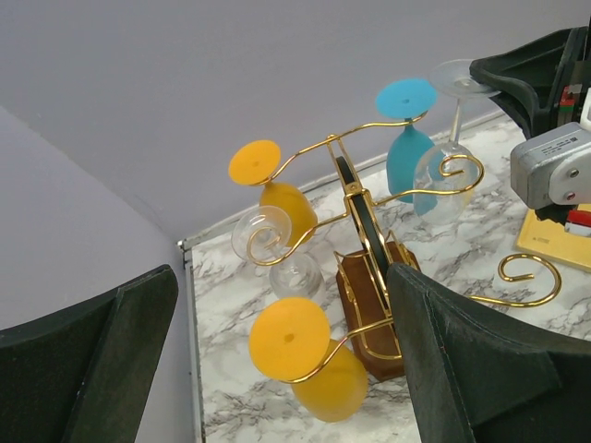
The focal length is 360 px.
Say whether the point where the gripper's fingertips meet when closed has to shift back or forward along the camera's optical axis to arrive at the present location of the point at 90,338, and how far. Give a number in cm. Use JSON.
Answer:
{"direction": "back", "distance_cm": 6.2}

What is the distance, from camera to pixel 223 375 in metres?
0.612

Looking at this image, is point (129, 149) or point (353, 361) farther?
point (129, 149)

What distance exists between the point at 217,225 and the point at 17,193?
0.388 meters

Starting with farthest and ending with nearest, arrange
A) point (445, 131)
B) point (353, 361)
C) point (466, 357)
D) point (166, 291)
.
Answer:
1. point (445, 131)
2. point (353, 361)
3. point (166, 291)
4. point (466, 357)

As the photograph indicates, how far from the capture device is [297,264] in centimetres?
45.8

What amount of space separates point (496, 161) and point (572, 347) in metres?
0.693

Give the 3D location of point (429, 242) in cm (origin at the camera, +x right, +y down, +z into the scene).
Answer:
(22.5, 2.7, 62.1)

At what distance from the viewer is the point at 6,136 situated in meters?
0.487

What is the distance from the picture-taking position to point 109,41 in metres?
0.479

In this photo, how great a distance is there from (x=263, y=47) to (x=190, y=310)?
49.3 centimetres

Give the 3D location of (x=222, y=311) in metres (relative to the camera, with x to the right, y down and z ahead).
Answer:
(-0.144, 0.160, 0.680)

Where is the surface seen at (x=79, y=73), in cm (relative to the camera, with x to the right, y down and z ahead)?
(-30.6, -21.4, 50.0)

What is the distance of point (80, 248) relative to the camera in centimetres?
53.7

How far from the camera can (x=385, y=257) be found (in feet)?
1.081

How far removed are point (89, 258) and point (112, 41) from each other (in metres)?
0.311

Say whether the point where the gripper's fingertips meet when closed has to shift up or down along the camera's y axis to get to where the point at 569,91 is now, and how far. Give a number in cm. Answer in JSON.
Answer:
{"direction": "up", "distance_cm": 10.5}

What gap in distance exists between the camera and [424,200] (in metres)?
0.396

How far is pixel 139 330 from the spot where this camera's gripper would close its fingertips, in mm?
58

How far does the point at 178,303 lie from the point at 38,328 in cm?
67.6

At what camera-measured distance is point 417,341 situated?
0.114m

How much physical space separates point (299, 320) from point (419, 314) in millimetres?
217

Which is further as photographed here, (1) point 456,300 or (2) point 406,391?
(2) point 406,391

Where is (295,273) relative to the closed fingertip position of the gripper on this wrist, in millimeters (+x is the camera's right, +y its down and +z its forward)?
(3, 41, 304)

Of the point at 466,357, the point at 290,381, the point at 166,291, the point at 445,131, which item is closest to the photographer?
the point at 466,357

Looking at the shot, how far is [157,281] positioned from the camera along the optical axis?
12.8 cm

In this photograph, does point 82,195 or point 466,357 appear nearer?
point 466,357
